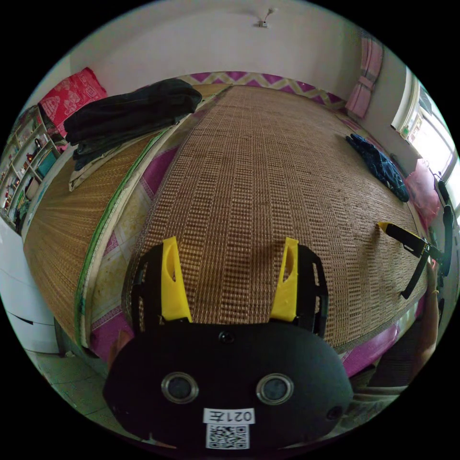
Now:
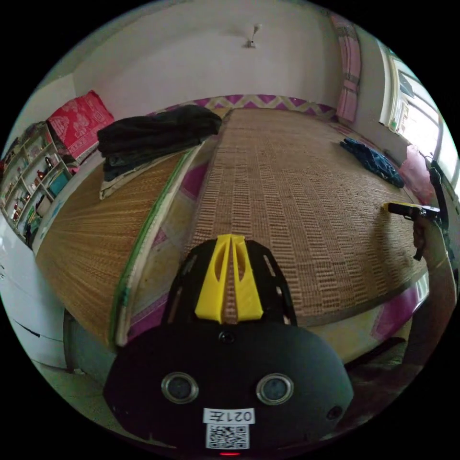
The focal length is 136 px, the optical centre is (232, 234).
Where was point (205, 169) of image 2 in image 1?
[172, 157]
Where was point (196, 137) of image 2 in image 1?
[168, 116]
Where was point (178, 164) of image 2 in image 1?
[143, 150]
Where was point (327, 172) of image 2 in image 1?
[324, 171]
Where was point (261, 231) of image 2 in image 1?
[214, 252]
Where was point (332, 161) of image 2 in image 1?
[333, 157]
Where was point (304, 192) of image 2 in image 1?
[287, 197]
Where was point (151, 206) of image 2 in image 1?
[106, 205]
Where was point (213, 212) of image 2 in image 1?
[163, 219]
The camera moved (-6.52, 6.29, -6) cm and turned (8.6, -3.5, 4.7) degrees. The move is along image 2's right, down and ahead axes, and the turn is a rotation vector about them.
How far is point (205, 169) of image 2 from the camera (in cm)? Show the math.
In image 1: (172, 157)
Lens distortion: too large to triangulate
Estimated depth ≈ 40.9 cm
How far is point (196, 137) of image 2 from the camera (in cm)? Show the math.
In image 1: (168, 116)
Lens distortion: too large to triangulate
Estimated depth ≈ 41.3 cm
